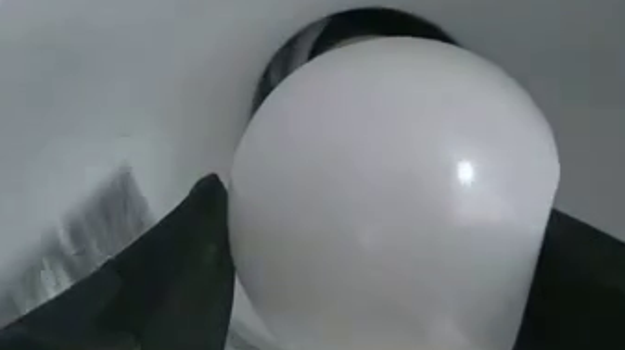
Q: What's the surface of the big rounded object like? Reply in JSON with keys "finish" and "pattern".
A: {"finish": "smooth and glossy", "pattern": "plain"}
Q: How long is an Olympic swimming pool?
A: 50 metres
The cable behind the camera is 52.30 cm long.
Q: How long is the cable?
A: The cable is 52.30 cm long.
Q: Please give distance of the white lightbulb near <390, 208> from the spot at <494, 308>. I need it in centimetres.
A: 2.1 cm.
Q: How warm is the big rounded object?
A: I can't tell its temperature from a photo.
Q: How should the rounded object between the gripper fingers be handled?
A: Hold it gently and evenly from both sides, since its smooth surface could slip and it may be fragile.
